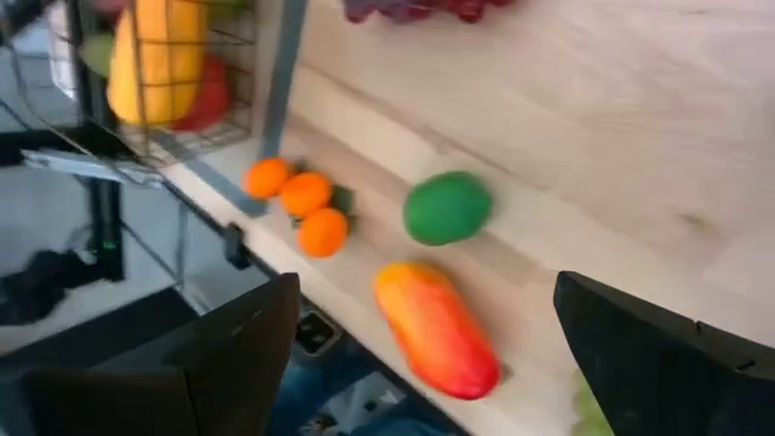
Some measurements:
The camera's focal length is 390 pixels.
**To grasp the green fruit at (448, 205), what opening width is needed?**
To fit around the green fruit at (448, 205), the fingers should spread 0.060 m.

